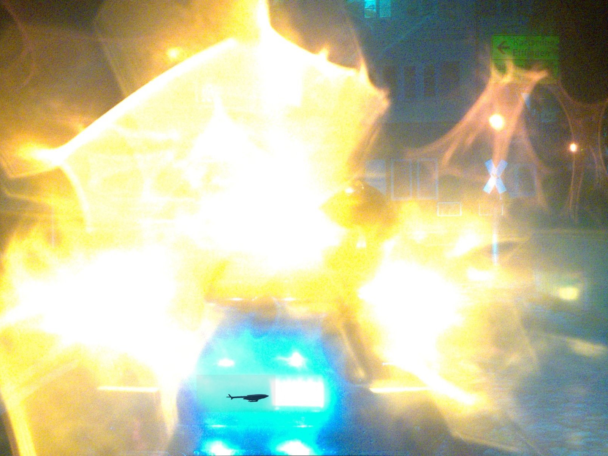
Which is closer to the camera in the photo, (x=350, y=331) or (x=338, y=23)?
(x=350, y=331)

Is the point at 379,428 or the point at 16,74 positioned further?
the point at 16,74

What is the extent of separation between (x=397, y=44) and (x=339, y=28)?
235 centimetres

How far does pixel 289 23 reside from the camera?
50669 mm

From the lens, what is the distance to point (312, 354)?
5.70 metres

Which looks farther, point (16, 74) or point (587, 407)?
point (16, 74)

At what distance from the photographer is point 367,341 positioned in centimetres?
566

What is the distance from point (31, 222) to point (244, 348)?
4524cm

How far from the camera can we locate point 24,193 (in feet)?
168

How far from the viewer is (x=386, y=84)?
164ft

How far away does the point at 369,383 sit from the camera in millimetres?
5712

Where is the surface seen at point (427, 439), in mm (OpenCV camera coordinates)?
(543, 925, 5758)

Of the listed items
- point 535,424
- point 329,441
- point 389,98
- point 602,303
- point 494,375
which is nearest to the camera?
point 329,441

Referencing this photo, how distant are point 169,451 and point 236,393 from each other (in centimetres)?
39

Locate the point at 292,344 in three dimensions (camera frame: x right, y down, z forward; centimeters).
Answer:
(-5, 51, 572)

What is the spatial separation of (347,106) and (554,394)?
136 ft

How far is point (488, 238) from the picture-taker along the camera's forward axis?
90.2 feet

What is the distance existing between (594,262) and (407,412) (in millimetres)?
9238

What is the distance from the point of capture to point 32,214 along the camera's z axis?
167 ft

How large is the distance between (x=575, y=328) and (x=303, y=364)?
8.20m

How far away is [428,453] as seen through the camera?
570 cm

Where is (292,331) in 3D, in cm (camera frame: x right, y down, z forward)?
(-5, 45, 574)

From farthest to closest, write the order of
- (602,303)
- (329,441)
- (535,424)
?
1. (602,303)
2. (535,424)
3. (329,441)
